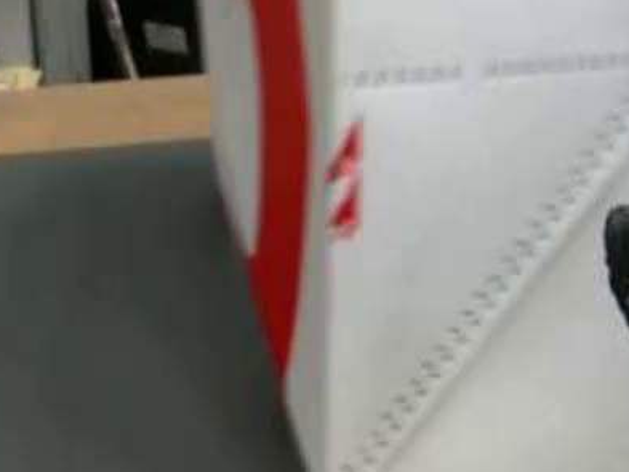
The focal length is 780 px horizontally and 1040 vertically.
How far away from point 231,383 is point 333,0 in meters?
0.14

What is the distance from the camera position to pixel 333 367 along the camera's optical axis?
0.20 m

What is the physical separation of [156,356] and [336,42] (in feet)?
0.53

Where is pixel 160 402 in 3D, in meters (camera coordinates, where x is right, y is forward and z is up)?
(-0.056, 0.278, -0.045)

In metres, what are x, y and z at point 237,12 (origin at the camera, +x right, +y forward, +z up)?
(-0.027, 0.267, 0.059)

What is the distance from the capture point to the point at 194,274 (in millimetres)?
374

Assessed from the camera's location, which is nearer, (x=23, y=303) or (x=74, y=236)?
(x=23, y=303)

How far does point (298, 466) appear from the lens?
247 mm

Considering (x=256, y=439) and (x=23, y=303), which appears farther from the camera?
(x=23, y=303)

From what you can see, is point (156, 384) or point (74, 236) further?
point (74, 236)

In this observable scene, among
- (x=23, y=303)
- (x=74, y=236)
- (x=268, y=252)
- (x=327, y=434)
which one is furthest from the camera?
(x=74, y=236)

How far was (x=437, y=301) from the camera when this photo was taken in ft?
0.67

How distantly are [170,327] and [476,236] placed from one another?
16.6 centimetres

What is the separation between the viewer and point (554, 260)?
0.21m

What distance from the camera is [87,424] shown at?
10.50 inches

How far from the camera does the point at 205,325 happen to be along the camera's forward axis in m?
0.33

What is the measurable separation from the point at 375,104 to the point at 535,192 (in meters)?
0.05

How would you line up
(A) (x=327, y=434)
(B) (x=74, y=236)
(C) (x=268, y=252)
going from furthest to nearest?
(B) (x=74, y=236) → (C) (x=268, y=252) → (A) (x=327, y=434)

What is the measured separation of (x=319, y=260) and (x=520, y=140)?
5.4cm

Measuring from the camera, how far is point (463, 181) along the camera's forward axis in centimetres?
19.7

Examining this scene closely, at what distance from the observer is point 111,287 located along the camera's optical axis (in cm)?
36.5

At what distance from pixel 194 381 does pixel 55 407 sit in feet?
0.17

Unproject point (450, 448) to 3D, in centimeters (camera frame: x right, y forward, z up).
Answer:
(3.5, 21.3, -4.2)
